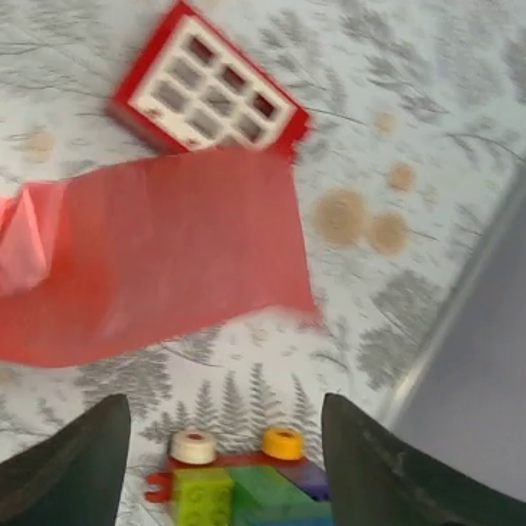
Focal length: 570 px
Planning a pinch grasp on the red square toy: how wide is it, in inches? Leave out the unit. 3.1
